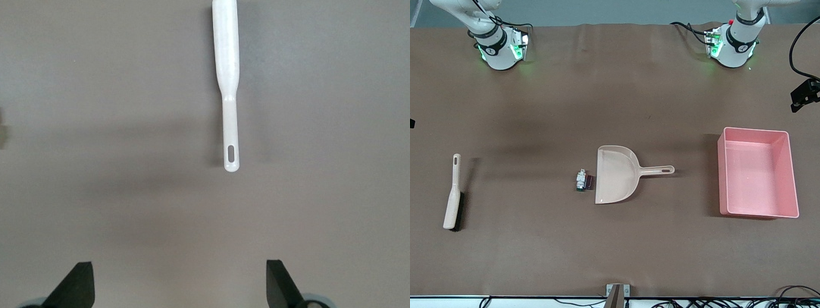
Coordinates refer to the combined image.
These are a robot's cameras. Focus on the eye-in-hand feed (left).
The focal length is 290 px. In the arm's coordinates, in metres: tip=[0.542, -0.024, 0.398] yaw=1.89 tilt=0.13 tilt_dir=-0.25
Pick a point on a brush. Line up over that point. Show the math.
Brush: at (227, 68)
Where the gripper would land: (206, 142)
Gap right in the image ≈ 0.036 m
Gap up in the image ≈ 0.131 m
Image right, in the arm's axes = (cos(yaw), sin(yaw)) = (cos(1.89), sin(1.89)) = (-0.314, 0.949)
Image up, in the arm's axes = (-sin(yaw), cos(yaw)) = (-0.949, -0.314)
Move = gap right * image right + gap up * image up = 0.036 * (-0.314, 0.949) + 0.131 * (-0.949, -0.314) = (-0.136, -0.007) m
New position = tip + move = (0.542, -0.024) + (-0.136, -0.007) = (0.406, -0.031) m
Length of the move = sqrt((-0.136)^2 + (-0.007)^2) = 0.136 m
Lined up to begin with (within 0.02 m)? 0.136 >= 0.02, so no
